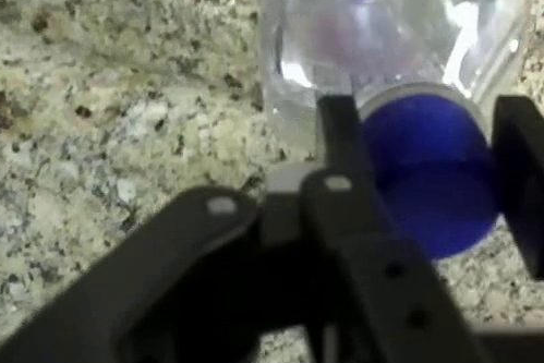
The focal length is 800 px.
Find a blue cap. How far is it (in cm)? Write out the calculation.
Position in the image: (425, 141)
Edge pixels: (409, 96), (461, 251)
Size in pixels = √((461 - 409)² + (251 - 96)²) = 163 px
Real size ≈ 3.4 cm
Distance from the camera = focal length × real size / size in pixels = 800 × 3.4 / 163 = 16.7 cm
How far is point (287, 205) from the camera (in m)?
0.13
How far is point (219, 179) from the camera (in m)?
0.39
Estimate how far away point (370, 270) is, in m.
0.10
